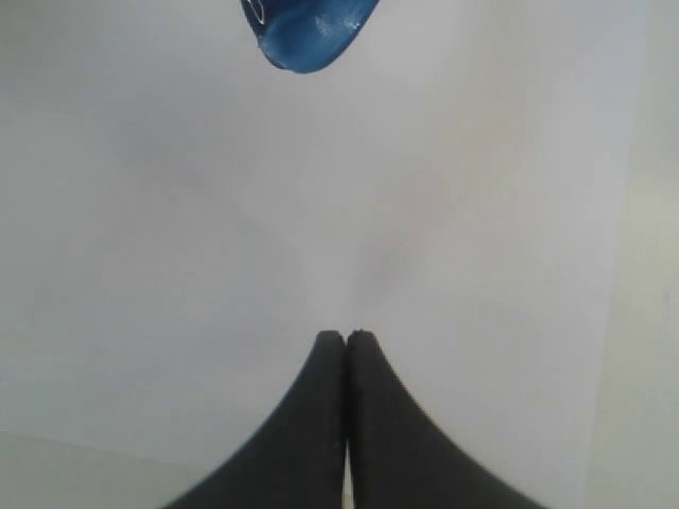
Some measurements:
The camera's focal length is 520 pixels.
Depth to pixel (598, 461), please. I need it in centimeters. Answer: about 16.9 centimeters
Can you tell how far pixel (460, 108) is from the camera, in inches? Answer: about 6.6 inches
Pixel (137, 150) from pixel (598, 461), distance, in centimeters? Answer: about 16.7 centimeters
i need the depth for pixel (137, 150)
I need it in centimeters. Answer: about 12.7 centimeters
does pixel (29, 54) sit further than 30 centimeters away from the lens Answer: no
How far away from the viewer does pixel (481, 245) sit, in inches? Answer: about 6.4 inches
